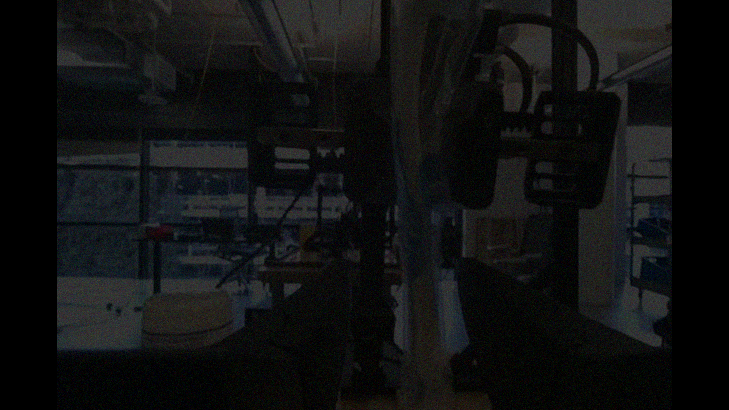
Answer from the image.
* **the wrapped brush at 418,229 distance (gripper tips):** 1.3 cm
